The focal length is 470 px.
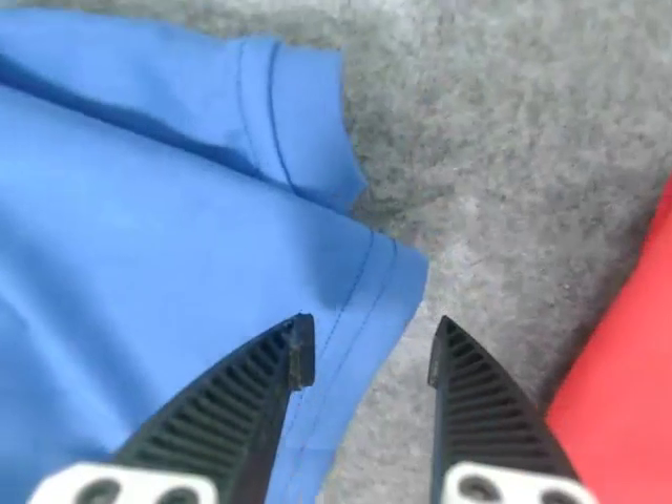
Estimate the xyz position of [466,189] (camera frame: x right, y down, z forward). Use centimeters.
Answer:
(3.8, -2.0, 14.8)

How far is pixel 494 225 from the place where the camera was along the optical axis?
0.500 ft

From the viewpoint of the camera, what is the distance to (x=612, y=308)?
0.462 ft

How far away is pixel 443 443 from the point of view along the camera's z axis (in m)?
0.086

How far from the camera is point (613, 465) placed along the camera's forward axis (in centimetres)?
14.1

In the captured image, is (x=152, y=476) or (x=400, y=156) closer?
(x=152, y=476)

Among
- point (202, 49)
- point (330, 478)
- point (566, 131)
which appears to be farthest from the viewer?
point (330, 478)

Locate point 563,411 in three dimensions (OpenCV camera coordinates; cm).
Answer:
(6.9, 5.1, 15.2)

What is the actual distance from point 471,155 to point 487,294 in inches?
1.88

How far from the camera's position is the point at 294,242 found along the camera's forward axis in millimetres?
126

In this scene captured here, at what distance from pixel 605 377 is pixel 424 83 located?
0.103 meters

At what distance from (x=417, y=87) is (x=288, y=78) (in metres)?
0.039

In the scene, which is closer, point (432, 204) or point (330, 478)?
point (432, 204)

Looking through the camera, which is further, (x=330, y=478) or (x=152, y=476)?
(x=330, y=478)

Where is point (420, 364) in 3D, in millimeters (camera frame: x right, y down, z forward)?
(27, 41, 172)

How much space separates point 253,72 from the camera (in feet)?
0.394

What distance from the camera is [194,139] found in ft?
0.412

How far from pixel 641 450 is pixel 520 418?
0.075 meters

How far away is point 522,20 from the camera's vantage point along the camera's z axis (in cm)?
13.2

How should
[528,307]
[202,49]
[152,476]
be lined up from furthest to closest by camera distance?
[528,307], [202,49], [152,476]

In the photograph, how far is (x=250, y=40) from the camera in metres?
0.120
